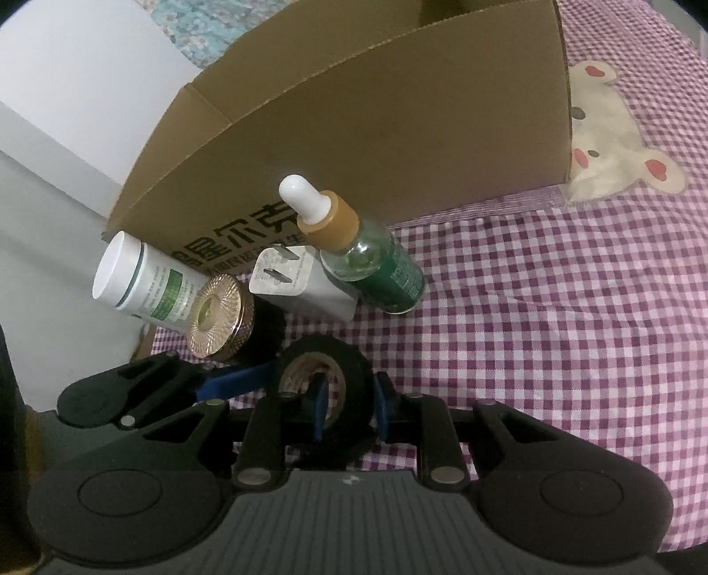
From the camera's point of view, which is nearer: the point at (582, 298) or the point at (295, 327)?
point at (582, 298)

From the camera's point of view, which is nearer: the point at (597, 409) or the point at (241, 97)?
point at (597, 409)

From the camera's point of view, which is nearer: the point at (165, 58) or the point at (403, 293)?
point at (403, 293)

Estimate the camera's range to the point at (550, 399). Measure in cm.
11.1

